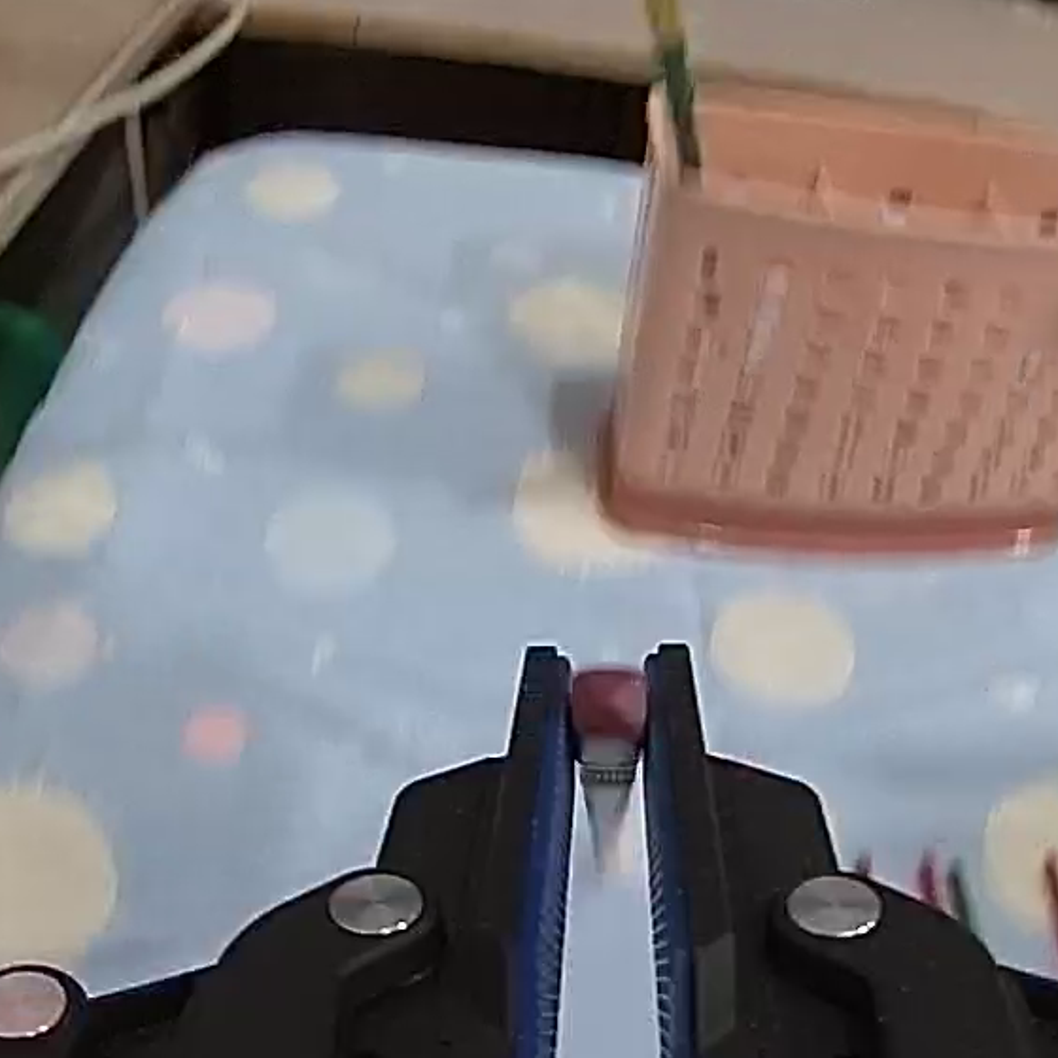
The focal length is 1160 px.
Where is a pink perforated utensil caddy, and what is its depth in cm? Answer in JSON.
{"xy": [890, 331], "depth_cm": 35.8}
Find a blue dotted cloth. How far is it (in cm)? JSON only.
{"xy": [293, 518], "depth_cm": 40.2}
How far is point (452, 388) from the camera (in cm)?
46.3
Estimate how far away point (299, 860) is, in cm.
30.6
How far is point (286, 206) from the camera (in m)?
0.546
